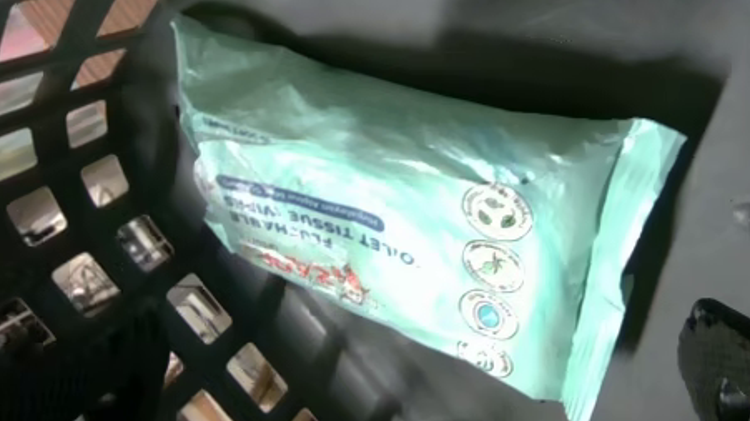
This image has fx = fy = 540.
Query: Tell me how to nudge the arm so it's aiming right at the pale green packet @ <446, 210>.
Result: Right 6 millimeters / up 8 millimeters.
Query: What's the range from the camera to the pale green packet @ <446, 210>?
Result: 114 millimeters.
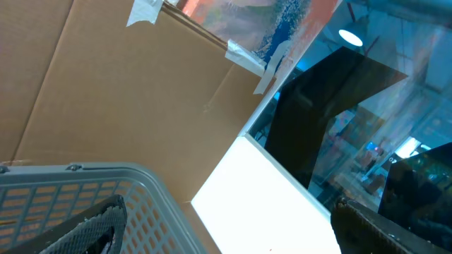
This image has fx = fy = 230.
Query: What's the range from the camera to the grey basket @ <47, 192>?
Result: 393 millimeters.
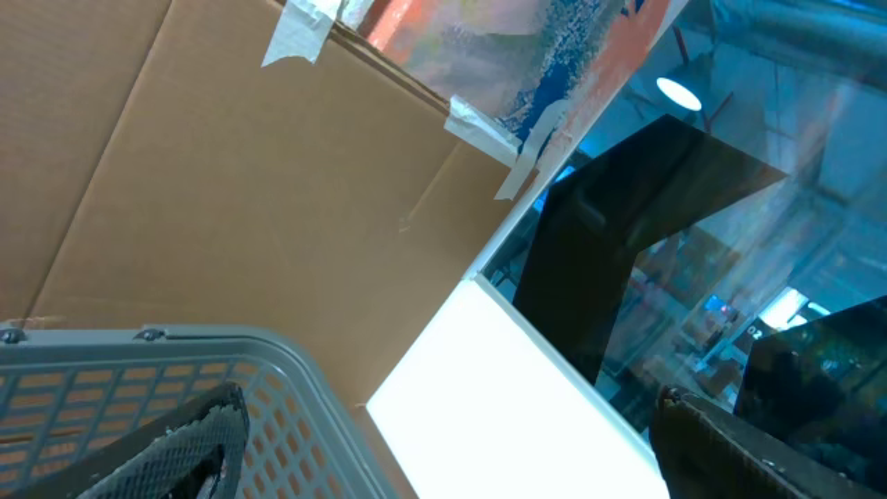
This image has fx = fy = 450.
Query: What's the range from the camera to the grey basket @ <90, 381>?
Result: 392 millimeters.
